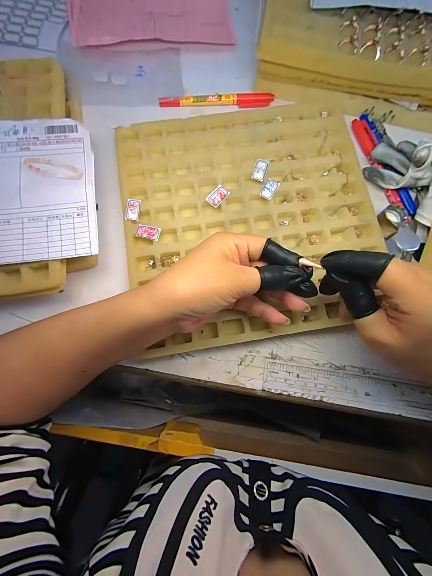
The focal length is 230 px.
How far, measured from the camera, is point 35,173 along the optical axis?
0.736 ft

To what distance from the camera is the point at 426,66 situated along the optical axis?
24.7 cm

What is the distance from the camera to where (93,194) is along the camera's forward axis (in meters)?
0.224

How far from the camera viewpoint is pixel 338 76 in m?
0.266

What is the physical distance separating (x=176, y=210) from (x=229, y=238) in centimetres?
9.8

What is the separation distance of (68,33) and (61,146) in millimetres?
217

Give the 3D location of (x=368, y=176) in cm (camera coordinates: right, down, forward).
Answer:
(17.6, -12.8, 26.8)

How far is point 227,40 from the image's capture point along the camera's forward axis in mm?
314

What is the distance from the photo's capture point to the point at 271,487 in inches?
9.45

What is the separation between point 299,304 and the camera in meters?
0.202

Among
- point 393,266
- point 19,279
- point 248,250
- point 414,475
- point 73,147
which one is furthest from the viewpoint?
point 414,475

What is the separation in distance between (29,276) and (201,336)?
0.542 ft

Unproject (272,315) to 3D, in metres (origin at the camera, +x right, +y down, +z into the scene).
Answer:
(0.049, 0.024, 0.205)

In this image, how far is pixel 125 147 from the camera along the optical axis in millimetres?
264

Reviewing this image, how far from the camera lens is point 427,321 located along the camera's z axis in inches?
5.64

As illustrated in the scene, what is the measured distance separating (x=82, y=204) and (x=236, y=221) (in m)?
0.151

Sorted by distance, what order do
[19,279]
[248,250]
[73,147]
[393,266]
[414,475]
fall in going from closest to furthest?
[393,266], [248,250], [19,279], [73,147], [414,475]

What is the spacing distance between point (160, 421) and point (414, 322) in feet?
0.959

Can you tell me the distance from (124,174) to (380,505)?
64.1cm

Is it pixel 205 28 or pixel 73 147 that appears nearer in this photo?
pixel 73 147

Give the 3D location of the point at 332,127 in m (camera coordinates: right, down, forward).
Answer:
(0.136, -0.187, 0.272)

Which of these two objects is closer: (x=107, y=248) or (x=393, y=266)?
(x=393, y=266)

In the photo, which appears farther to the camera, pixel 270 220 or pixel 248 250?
pixel 270 220
